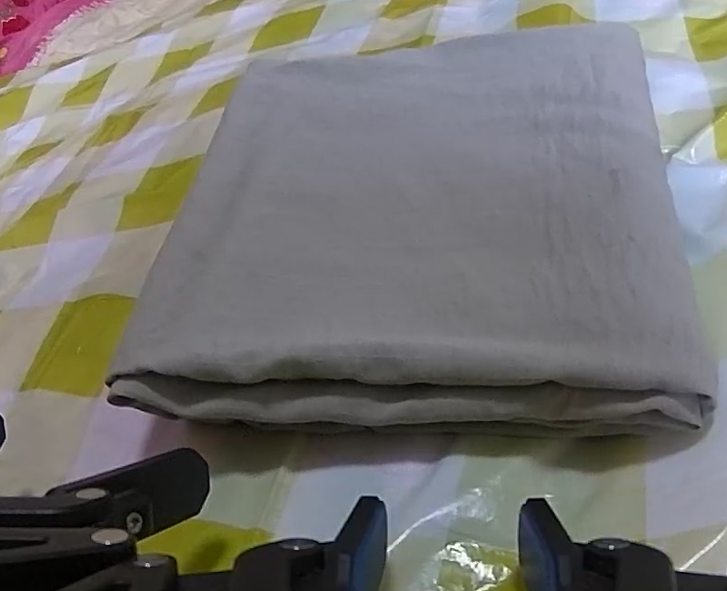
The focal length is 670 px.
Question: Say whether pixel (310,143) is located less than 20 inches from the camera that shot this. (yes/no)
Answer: Yes

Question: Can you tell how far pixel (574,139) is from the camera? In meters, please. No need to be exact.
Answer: 0.26 meters.

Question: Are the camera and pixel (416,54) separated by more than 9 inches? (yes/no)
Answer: Yes

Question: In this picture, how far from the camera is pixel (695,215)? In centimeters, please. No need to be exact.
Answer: Close to 24 centimeters.

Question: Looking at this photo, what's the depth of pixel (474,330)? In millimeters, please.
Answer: Looks like 203 millimeters.

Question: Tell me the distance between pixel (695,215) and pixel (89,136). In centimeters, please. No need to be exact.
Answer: ~46 centimeters

